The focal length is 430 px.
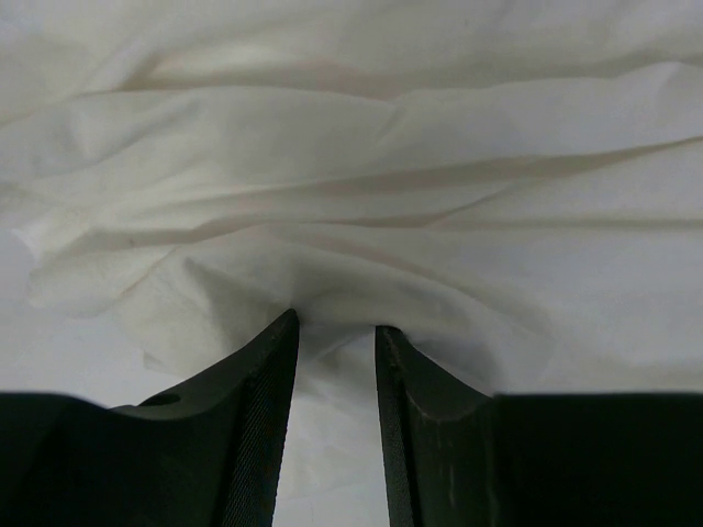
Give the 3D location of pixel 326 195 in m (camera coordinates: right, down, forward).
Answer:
(-0.008, -0.022, 0.135)

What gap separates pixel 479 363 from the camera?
0.152 meters

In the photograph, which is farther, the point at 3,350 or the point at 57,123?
the point at 3,350

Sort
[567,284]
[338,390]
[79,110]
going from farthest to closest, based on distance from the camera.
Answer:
[338,390], [567,284], [79,110]

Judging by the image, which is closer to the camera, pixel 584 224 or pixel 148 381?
pixel 584 224

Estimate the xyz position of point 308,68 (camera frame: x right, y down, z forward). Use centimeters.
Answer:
(-1.2, -5.6, 12.0)

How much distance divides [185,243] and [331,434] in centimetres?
9.9

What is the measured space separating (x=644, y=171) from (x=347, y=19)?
9.0 centimetres

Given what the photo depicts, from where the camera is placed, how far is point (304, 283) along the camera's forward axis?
143 mm

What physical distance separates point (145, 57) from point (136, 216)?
5.2cm

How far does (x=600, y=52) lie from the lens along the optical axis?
11.1 centimetres

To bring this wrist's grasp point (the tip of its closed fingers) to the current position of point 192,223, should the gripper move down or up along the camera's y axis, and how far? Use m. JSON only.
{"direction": "up", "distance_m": 0.031}

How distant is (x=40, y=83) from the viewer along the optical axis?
0.417ft

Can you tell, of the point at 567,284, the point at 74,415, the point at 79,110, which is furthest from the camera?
the point at 567,284

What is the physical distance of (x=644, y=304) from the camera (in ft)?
0.478

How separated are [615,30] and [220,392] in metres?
0.127

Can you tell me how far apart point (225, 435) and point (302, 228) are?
0.271 feet

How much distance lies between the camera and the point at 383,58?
0.385 feet

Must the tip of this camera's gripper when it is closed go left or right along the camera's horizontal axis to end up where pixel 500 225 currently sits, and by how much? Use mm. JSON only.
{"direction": "right", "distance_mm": 51}

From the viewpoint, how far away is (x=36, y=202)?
14.7 cm

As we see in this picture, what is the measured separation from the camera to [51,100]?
12.9cm

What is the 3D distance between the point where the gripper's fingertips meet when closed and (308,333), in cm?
1.1

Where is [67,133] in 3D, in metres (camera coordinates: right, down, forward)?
(-0.075, -0.035, 0.113)

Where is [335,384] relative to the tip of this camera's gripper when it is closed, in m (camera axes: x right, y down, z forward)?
(0.000, 0.028, 0.016)

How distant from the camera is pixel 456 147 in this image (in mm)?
120

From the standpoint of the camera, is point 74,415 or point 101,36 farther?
point 101,36

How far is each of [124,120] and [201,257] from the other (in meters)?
0.047
